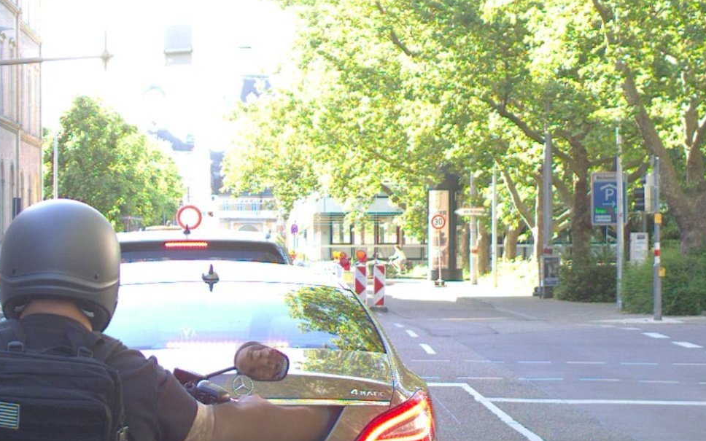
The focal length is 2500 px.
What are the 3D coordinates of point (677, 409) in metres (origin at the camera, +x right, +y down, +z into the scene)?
(3.12, 1.80, 24.09)

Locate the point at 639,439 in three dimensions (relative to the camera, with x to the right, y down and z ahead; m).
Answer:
(2.30, 1.75, 20.08)

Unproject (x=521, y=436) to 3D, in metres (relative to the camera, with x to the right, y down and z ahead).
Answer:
(1.36, 1.74, 20.19)

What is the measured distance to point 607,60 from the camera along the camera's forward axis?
56.4 m

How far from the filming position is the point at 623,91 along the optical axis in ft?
184

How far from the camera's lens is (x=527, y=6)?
60944 mm

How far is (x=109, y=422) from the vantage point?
4818mm

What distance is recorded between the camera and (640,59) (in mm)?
55834

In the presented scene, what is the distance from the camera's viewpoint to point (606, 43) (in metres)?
57.0

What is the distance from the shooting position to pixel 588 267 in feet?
236

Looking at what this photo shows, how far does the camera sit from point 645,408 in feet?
79.0

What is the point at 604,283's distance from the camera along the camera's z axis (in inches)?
2808
